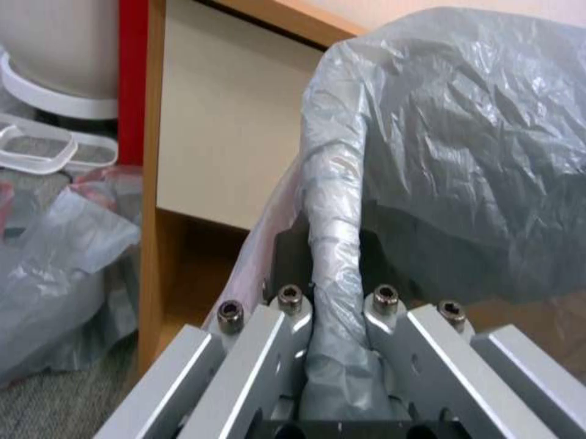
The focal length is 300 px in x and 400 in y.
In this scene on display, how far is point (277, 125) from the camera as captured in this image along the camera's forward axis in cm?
26.4

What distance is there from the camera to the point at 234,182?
283mm

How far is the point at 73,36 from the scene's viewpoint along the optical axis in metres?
0.72

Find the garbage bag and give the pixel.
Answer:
(336, 244)

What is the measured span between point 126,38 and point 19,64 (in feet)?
1.15

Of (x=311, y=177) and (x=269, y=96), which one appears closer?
(x=311, y=177)

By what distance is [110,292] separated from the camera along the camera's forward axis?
441 millimetres

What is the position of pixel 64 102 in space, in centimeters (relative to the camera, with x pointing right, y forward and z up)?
(-59.9, 77.2, 22.8)

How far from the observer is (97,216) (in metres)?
0.48

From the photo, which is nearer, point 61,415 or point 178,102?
point 178,102

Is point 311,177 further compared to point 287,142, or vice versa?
point 287,142

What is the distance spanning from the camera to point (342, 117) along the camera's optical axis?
0.389 ft

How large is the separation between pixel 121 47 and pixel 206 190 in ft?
1.70

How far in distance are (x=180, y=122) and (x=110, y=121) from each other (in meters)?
0.78

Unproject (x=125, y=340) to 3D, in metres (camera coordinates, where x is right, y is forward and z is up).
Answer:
(-0.274, 0.482, -0.150)

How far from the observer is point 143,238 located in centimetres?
29.7

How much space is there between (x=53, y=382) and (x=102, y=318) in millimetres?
85

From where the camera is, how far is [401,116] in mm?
131
